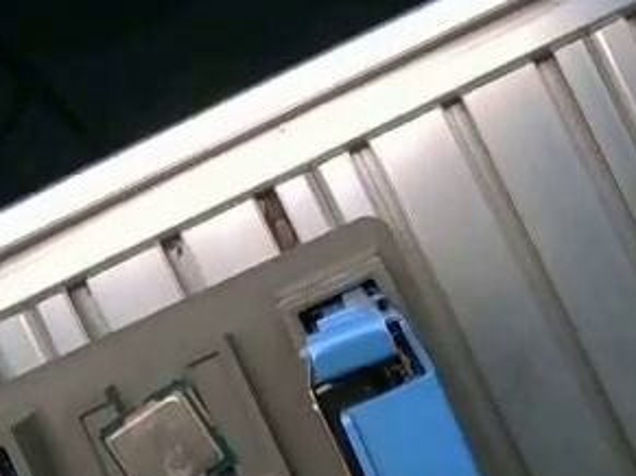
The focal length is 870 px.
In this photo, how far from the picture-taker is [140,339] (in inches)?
12.89

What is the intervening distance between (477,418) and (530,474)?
0.03m

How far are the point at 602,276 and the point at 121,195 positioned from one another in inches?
7.37

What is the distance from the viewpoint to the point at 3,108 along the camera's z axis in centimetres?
115.7

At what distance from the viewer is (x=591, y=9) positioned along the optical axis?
1.071ft

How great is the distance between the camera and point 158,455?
0.32 m

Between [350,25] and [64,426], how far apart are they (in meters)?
0.90

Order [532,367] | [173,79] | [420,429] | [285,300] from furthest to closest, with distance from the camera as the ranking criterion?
[173,79], [532,367], [285,300], [420,429]

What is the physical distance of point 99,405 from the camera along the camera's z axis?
0.32 meters

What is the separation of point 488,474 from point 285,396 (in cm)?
8.4

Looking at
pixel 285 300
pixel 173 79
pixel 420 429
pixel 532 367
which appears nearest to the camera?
pixel 420 429

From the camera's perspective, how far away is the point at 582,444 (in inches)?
13.05

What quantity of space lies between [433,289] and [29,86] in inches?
37.45

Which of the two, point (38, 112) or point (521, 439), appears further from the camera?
point (38, 112)

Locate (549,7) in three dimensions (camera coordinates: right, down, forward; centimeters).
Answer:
(9.1, -9.1, 33.2)

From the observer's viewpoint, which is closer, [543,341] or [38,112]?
[543,341]

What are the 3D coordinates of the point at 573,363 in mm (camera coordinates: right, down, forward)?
(99, 49, 332)

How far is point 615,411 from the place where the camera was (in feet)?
1.09

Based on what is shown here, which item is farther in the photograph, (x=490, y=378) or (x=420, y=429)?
(x=490, y=378)

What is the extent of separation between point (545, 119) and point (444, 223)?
56mm

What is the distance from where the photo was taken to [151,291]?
33.3 centimetres

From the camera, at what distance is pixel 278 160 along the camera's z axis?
332 mm

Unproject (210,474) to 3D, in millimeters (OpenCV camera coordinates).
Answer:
(-38, 85, 317)
